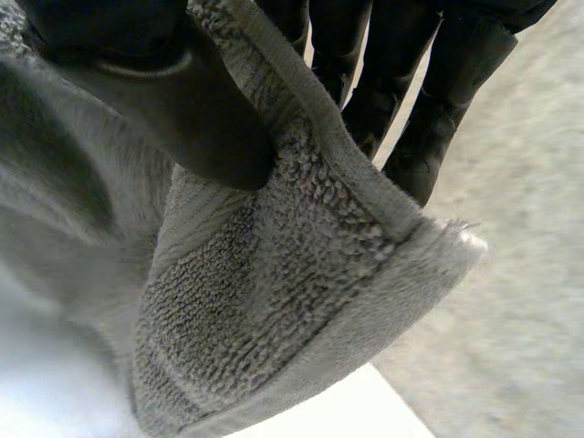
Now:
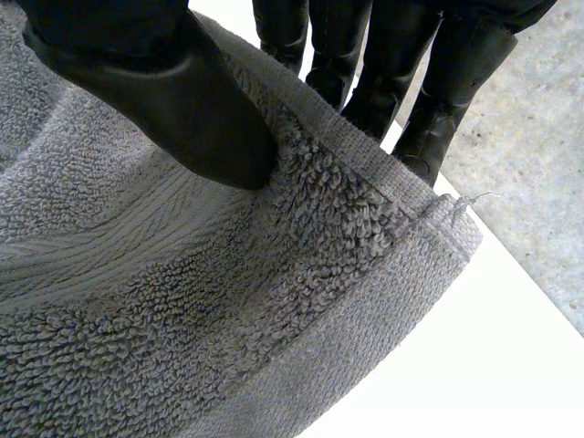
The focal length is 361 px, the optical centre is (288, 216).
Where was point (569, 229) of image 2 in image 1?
[476, 419]
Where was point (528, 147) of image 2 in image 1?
[433, 350]
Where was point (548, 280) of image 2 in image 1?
out of view
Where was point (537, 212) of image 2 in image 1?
[450, 403]
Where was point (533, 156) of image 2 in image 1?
[438, 357]
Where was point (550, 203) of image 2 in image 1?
[458, 396]
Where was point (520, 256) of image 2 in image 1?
out of view
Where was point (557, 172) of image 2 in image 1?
[457, 370]
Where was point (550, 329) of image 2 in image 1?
out of view
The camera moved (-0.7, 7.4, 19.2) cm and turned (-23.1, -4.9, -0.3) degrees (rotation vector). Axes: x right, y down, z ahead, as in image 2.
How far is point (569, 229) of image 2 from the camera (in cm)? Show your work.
Same point in image 1: (476, 419)
Lens distortion: small
Corrected for the turn = (476, 419) rotated by (23.1, 4.9, 0.3) degrees = (489, 261)
Shift in x = 489 - 569 = -80 px
Pixels from centre = 489 - 288 = 201 px
Depth = (focal length * move right - pixels from centre * move ahead) / shift = (361 * (-0.7) - 201 * 19.2) / (-80) = (-252.7 - 3859.2) / (-80) = -4111.9 / (-80) = 51.4 cm
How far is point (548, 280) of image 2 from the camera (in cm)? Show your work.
Same point in image 1: out of view, so can't triangulate
Depth ≈ 53.7 cm
